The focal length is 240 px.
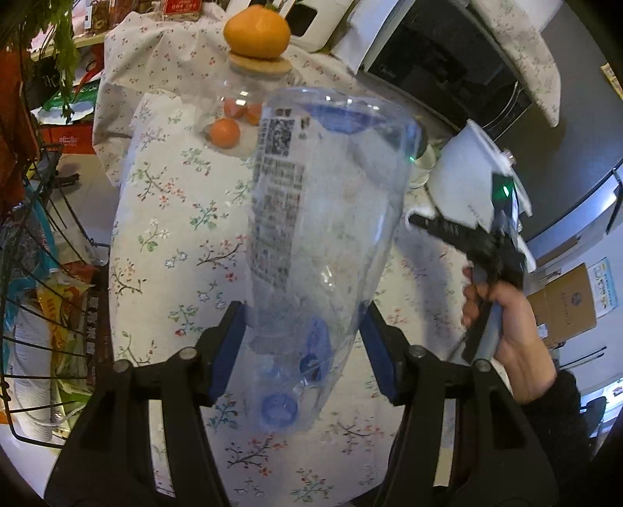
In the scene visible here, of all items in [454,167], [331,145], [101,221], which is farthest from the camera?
[101,221]

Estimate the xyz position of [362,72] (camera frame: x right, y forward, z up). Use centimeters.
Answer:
(11.6, 35.8, 33.0)

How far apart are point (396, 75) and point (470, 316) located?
1.403 feet

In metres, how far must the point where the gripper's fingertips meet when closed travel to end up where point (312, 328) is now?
0.032

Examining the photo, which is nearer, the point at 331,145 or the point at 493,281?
the point at 331,145

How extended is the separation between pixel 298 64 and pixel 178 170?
311 millimetres

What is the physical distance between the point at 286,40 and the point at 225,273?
27.2 centimetres

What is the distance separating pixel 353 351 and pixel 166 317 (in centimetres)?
19.4

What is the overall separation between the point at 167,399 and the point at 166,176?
25.6 centimetres

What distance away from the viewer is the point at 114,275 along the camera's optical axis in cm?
17.8

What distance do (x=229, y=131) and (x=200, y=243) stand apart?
15.6 centimetres

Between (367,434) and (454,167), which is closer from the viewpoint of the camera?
(367,434)

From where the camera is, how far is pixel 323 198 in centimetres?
8.7

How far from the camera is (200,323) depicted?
195 mm

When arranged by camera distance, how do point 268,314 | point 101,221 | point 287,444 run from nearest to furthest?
point 268,314 → point 287,444 → point 101,221

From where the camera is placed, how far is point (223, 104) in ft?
0.783

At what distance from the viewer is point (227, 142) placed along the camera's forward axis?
28.6 centimetres

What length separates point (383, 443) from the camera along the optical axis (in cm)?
19.7

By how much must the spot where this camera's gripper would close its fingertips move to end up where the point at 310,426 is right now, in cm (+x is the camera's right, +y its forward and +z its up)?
(0.9, 5.5, -14.1)

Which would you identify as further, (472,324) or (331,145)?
(472,324)

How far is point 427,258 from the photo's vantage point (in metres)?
0.359

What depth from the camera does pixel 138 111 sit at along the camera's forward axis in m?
0.290

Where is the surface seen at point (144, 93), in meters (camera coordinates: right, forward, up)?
(-0.317, 0.333, 0.308)

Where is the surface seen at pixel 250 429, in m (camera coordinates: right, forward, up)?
(-0.046, 0.165, -0.165)

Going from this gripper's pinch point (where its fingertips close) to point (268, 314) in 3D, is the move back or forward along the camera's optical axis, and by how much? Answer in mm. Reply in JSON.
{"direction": "back", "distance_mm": 29}

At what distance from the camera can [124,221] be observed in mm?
201

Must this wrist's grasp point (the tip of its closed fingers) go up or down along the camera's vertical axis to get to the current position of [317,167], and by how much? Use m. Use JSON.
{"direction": "up", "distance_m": 0.063}
